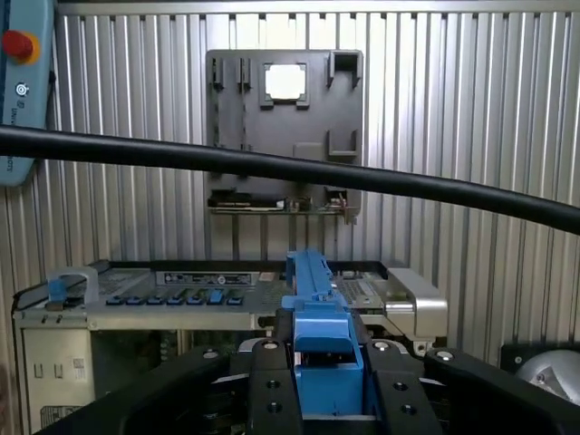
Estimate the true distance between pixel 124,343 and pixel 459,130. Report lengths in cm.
50.3
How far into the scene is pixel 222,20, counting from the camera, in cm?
46.6
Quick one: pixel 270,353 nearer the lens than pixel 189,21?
Yes.
